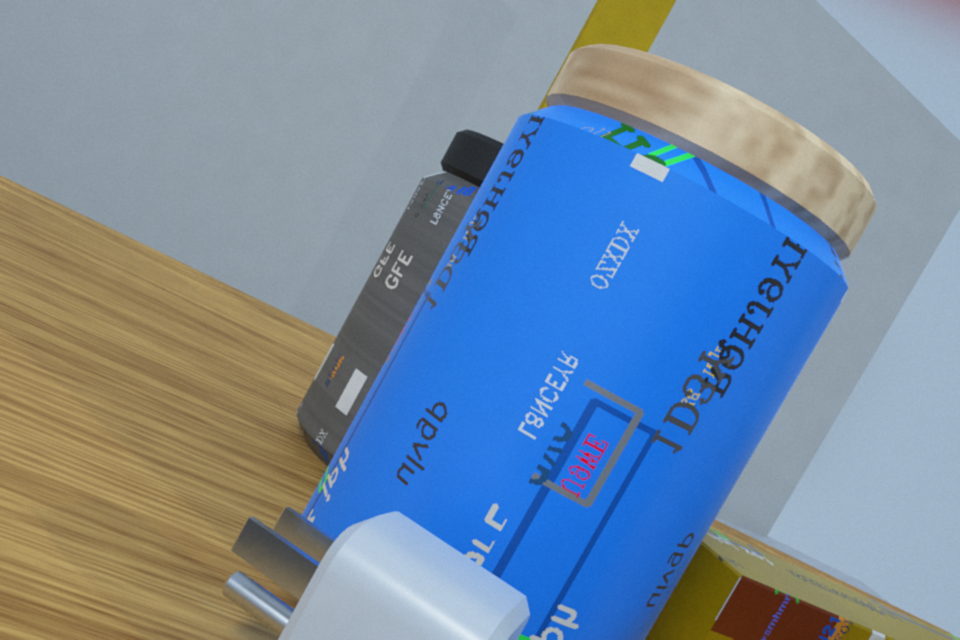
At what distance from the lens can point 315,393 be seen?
0.298 m

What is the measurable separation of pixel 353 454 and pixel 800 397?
545.0 centimetres

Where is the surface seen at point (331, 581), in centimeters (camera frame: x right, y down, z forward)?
(-2.2, 4.0, 14.2)

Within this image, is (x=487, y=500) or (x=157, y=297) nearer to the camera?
(x=487, y=500)

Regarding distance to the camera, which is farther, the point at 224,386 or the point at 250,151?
the point at 250,151

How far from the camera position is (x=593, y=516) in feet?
0.592

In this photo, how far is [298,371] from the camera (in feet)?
1.283

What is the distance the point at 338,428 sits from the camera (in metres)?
0.285

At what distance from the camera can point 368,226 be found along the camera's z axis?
12.572 feet

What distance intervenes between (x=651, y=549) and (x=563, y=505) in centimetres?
2.3

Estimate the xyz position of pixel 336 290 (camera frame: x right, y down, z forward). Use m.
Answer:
(-0.592, -0.122, 3.859)

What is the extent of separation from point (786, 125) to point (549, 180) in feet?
0.151

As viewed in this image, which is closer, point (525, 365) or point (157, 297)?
point (525, 365)

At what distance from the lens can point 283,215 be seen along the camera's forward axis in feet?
12.011

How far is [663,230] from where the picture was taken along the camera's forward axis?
175 mm

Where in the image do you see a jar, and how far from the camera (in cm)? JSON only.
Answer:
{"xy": [606, 340], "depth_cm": 17.7}

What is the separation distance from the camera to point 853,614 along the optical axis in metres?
0.306

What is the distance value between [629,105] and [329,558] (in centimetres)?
10.3
